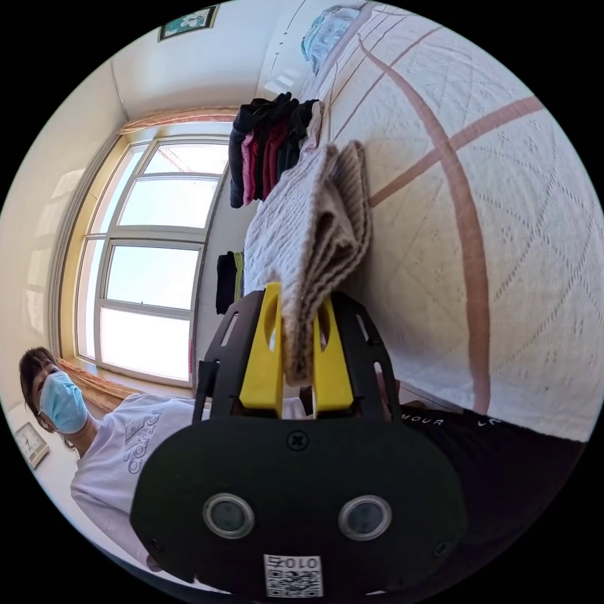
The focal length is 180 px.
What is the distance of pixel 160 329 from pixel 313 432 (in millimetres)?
1972

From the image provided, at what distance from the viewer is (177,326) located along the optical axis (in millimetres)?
1464

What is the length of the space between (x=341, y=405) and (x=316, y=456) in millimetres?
23

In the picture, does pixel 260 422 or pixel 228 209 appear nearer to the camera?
pixel 260 422

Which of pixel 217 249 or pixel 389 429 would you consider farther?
pixel 217 249

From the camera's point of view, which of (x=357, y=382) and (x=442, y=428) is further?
(x=442, y=428)

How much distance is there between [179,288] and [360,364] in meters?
1.889

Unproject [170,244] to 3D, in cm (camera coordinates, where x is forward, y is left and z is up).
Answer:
(145.1, 132.5, 59.1)

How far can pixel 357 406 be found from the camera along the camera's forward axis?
5.9 centimetres

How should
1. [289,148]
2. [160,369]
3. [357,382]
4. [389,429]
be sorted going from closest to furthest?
[389,429], [357,382], [289,148], [160,369]

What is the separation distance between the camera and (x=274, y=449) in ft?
0.134

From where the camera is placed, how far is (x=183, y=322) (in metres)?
1.485

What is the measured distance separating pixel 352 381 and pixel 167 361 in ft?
6.468

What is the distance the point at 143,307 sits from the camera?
1.360 meters

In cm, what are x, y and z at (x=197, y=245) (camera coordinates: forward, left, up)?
(152.7, 103.4, 56.8)

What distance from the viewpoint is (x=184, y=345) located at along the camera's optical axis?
146.4 centimetres

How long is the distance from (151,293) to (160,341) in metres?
0.490

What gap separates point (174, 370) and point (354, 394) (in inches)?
76.81

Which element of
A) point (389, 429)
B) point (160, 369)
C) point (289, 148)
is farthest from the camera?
point (160, 369)

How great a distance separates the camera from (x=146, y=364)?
1317 millimetres

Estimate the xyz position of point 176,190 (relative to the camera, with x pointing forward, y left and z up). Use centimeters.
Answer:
(149.7, 142.7, 128.6)

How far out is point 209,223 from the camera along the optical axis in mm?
1539

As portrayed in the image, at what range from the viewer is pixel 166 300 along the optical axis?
4.756ft
